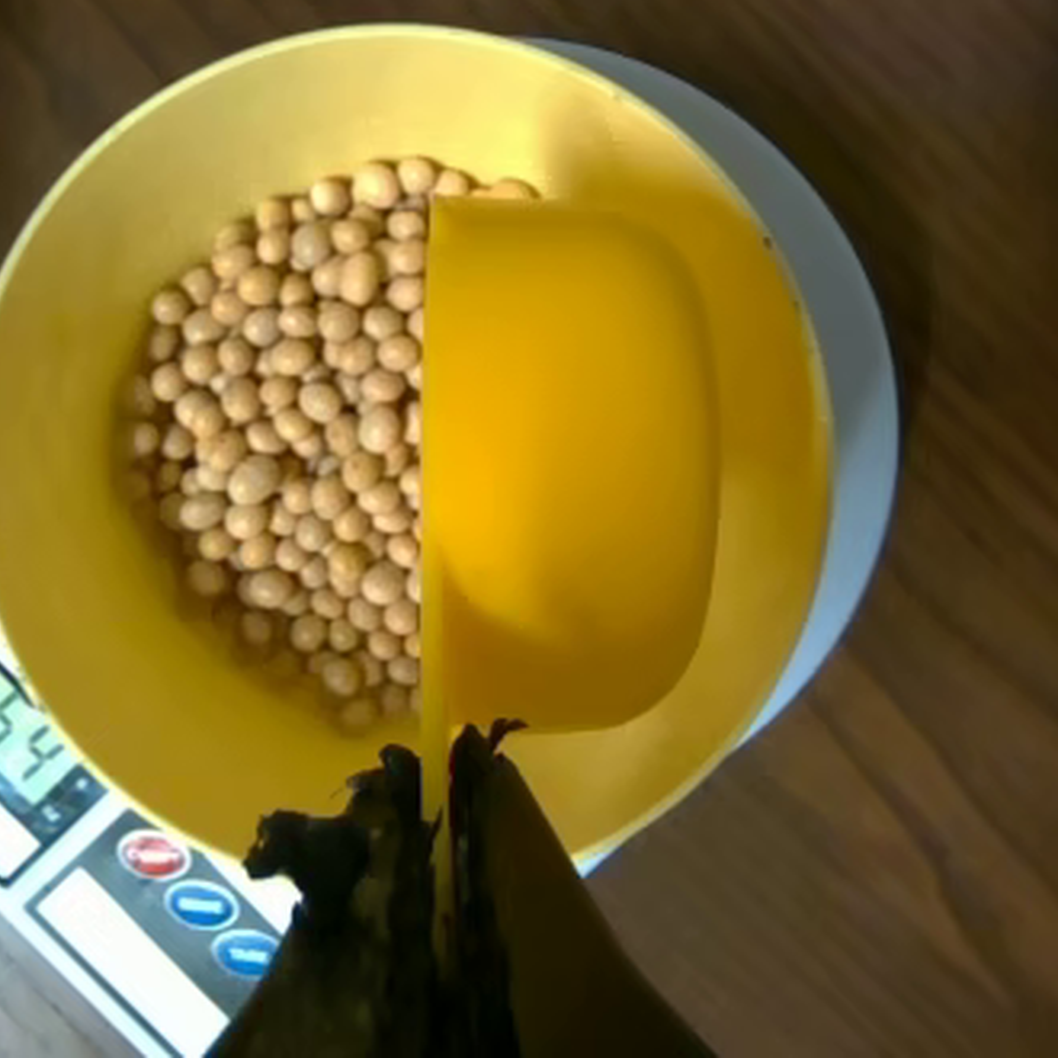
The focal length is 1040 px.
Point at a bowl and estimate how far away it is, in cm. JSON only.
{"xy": [335, 97], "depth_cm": 15.0}
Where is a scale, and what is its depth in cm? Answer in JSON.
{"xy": [142, 915], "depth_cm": 21.8}
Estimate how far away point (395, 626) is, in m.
0.180
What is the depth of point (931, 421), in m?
0.218
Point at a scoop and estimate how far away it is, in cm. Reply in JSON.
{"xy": [569, 373], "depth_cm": 10.3}
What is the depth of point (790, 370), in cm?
13.8
